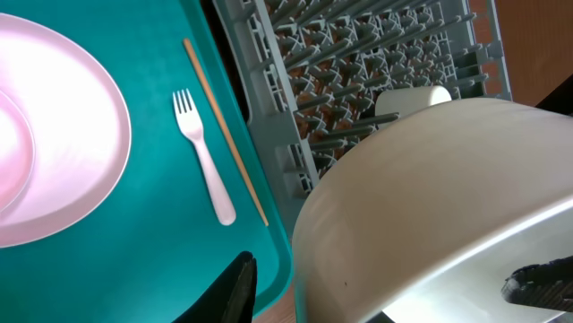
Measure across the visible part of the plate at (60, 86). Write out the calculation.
Real size ≈ 16.7 cm
Edge pixels: (65, 37), (65, 228)
Apparent size = 228 - 37 = 191 px
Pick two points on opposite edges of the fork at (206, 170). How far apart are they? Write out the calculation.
Real size ≈ 16.0 cm
Edge pixels: (177, 91), (227, 224)
Apparent size = √((227 - 177)² + (224 - 91)²) = 142 px
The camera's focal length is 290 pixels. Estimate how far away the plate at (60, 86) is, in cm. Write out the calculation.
Depth = focal length × real size / apparent size = 290 × 16.7 / 191 = 25.4 cm
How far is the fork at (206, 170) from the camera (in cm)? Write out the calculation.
Depth = focal length × real size / apparent size = 290 × 16.0 / 142 = 32.7 cm
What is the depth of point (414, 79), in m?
0.513
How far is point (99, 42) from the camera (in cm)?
28.2
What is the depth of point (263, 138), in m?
0.335
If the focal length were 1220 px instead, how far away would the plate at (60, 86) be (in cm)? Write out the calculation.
Depth = focal length × real size / apparent size = 1220 × 16.7 / 191 = 106.7 cm
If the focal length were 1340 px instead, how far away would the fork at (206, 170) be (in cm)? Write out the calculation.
Depth = focal length × real size / apparent size = 1340 × 16.0 / 142 = 151.0 cm
